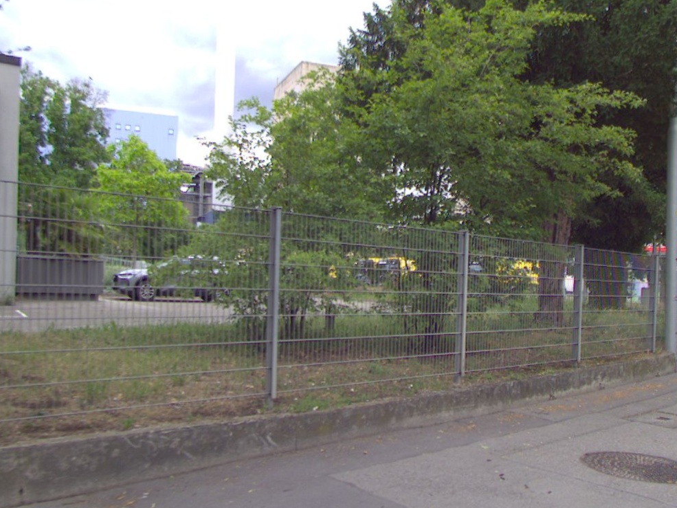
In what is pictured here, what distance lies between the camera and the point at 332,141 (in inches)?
384

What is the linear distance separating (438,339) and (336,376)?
3074mm

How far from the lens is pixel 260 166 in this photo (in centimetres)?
975

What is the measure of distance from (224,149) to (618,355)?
6.25 m

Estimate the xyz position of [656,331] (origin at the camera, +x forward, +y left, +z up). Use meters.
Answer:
(10.55, -4.91, -1.16)

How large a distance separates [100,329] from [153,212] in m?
24.8

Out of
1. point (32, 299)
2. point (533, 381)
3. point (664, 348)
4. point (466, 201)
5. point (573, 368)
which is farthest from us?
point (32, 299)

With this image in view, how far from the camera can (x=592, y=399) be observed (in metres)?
8.03

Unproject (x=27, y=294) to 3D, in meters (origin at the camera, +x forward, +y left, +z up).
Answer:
(16.74, 7.67, -0.97)

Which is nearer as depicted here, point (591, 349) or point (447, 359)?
point (447, 359)

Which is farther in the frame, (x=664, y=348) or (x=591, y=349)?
(x=664, y=348)

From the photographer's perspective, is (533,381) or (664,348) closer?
(533,381)

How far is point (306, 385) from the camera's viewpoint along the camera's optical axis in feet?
18.7

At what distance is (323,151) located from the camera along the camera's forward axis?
9291 millimetres

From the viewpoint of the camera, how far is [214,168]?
823cm

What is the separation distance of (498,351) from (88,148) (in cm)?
5786

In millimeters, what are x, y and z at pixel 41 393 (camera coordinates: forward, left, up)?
(4851, 2137, -966)

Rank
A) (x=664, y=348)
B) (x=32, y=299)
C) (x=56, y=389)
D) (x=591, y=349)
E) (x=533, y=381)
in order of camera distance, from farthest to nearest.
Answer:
(x=32, y=299), (x=664, y=348), (x=591, y=349), (x=533, y=381), (x=56, y=389)

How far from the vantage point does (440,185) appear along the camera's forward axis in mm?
9293

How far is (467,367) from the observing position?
23.3ft

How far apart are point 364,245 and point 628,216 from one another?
47.3 feet

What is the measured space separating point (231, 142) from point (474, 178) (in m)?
3.00

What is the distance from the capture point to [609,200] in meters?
20.0
